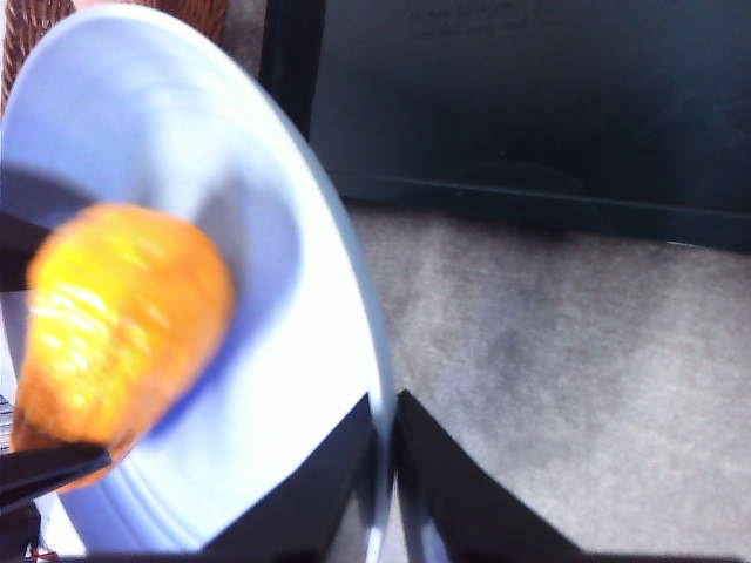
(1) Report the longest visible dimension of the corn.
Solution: I'd put the corn at 6.7 cm.
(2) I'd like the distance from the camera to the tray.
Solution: It's 18.3 cm away.
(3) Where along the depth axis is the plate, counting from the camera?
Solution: It's 13.2 cm away.
